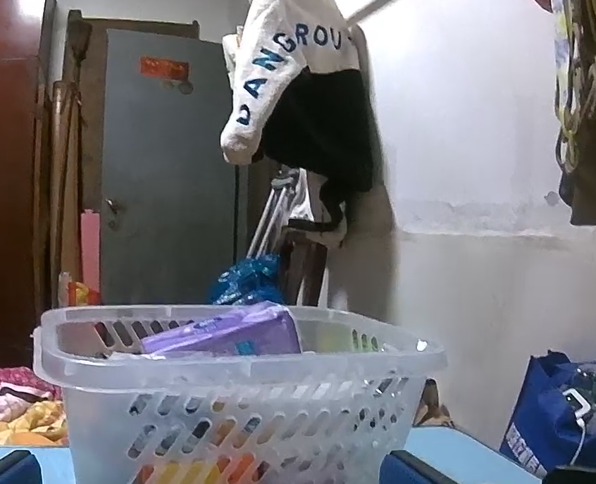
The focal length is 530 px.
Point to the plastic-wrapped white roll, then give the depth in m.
can't see any plastic-wrapped white roll

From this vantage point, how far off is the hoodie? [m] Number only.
1.4

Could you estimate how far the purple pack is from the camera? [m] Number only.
0.4

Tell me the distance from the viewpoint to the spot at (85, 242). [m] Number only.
2.7

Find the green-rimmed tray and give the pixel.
not visible

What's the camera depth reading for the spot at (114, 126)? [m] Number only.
2.6

